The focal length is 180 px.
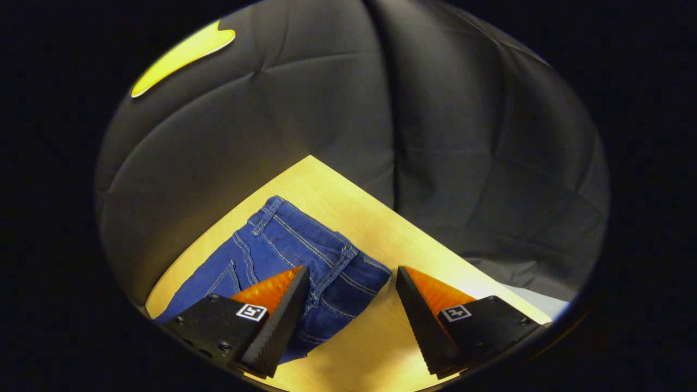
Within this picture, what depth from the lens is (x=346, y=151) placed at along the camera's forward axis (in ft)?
1.16

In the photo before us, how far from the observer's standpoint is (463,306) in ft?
0.20

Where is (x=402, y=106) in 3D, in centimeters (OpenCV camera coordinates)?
(11.7, -23.5, 32.1)

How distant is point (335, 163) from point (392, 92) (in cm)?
22.3

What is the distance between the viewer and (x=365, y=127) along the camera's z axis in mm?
334

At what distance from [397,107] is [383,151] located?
0.432ft

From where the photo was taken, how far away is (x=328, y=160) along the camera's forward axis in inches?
13.59

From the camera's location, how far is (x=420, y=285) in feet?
0.33

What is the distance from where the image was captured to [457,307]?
6.1cm

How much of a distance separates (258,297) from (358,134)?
0.35 m

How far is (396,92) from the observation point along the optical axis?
0.979ft

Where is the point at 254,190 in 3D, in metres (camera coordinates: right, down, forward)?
(-0.175, -0.021, 0.288)

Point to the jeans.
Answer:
(305, 256)

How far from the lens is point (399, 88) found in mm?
288

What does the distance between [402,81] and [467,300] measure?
40.7cm
